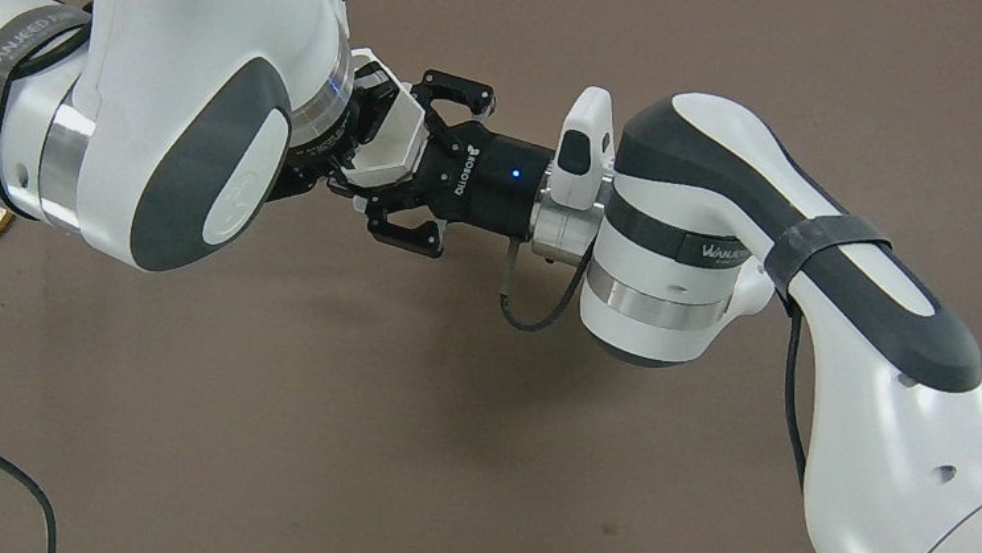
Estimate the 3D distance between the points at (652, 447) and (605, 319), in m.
0.288
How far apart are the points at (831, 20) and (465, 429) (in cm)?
53.5
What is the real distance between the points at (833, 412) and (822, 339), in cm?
3.8
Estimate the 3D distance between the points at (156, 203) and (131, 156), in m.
0.021
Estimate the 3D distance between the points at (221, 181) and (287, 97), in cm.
6.6
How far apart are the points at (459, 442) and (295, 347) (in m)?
0.178
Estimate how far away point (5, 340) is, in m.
0.845
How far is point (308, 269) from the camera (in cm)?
85.7
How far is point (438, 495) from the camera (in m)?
0.841
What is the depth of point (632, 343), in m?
0.591
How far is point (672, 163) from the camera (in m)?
0.528
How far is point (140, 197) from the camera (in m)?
0.381
